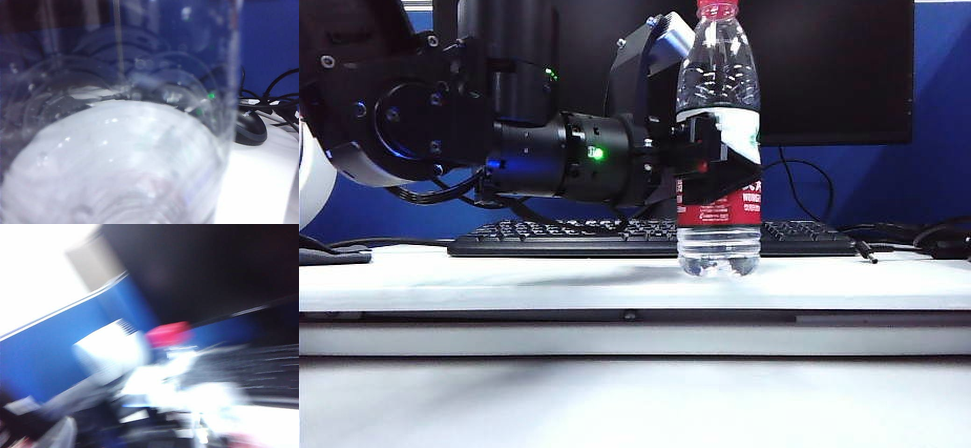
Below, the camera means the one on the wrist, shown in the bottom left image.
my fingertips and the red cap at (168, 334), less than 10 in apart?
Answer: yes
